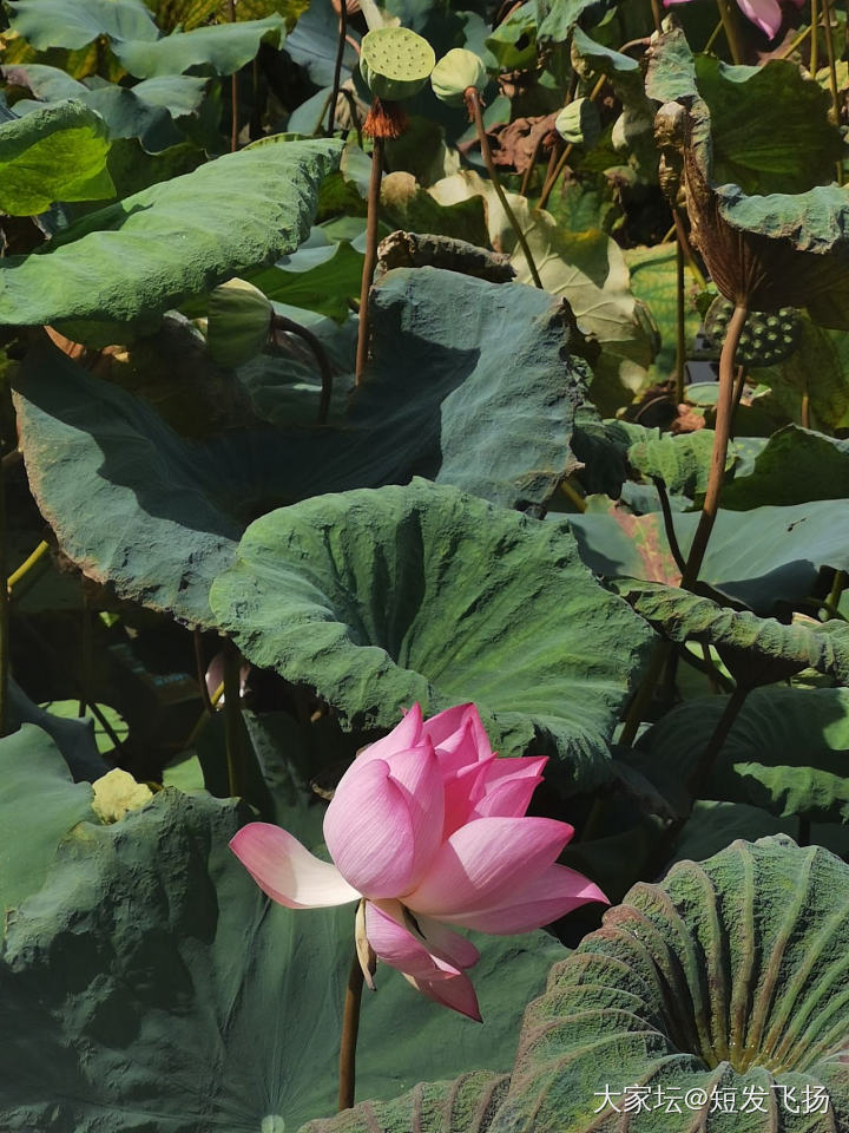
How far off is the fan-shaped leaf located at (436, 619) from whoever took this picture (feet)?
=> In this image, the depth of the fan-shaped leaf located at (436, 619) is roughly 4.9 feet.
Which of the pink lotus flower located at (428, 853) or the green seed pod located at (756, 333) is the shorter distance from the camera?
=> Depth-wise, of the pink lotus flower located at (428, 853) and the green seed pod located at (756, 333), the nearer is the pink lotus flower.
Is it the curled flower petal located at (534, 903) or the green lotus leaf located at (242, 476) that's closer to the camera?
=> From the camera's viewpoint, the closer of the curled flower petal located at (534, 903) and the green lotus leaf located at (242, 476) is the curled flower petal.
What distance separates the green stalk located at (717, 446) from the camera (feet)?
=> The z-distance from the camera to the green stalk located at (717, 446) is 5.4 feet.
For pixel (518, 312) and pixel (252, 578), how much farther from the camera is the first (feet)?
=> From the camera, pixel (518, 312) is more distant than pixel (252, 578) by 1.1 feet.
